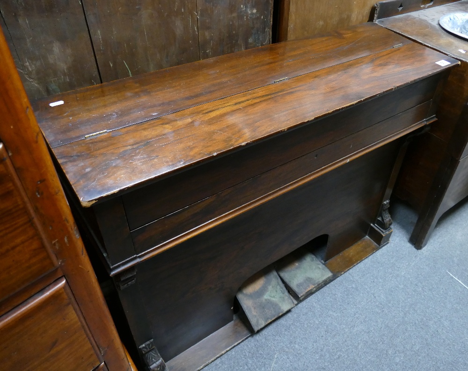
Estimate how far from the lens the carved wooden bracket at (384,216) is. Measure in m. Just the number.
2.03
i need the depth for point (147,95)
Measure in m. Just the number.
1.36
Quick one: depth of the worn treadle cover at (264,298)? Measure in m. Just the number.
1.81
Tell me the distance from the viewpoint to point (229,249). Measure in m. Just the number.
1.54
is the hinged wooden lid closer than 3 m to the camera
Yes
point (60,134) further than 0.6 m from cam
Yes
